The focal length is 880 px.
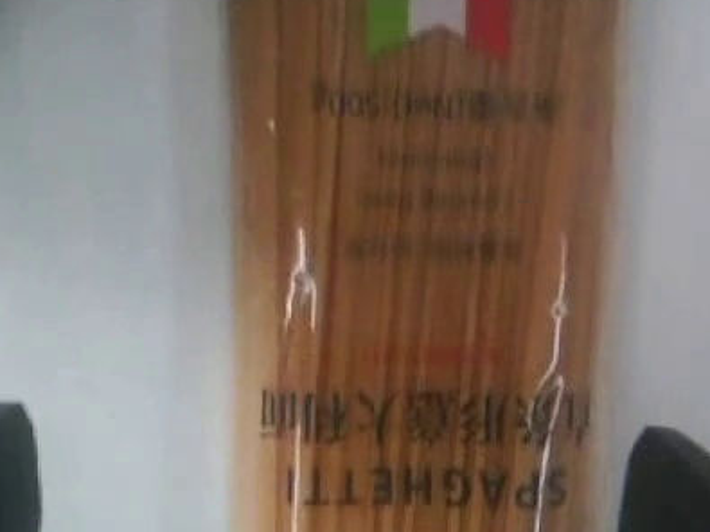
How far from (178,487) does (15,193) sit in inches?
3.11

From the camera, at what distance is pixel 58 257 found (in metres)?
0.207

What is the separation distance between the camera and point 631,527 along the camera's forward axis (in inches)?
4.14

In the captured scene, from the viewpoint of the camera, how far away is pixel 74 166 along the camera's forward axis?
0.679ft

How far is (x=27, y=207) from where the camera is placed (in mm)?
206

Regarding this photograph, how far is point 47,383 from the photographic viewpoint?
8.18 inches

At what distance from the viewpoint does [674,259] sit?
0.216 metres

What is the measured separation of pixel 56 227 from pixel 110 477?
0.197 ft

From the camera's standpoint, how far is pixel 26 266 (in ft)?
0.678

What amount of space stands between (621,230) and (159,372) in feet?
0.380

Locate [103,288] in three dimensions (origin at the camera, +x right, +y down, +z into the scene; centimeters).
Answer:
(-5.9, 0.5, 20.8)

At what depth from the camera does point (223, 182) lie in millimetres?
209

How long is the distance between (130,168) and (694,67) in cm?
13.6

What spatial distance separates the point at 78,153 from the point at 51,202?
13 mm

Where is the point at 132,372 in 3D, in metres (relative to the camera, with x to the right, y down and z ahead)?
(-0.053, 0.025, 0.209)

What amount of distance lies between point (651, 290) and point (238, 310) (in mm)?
100

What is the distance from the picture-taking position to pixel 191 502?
0.690 feet

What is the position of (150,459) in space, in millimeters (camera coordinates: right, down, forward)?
(-49, 46, 209)
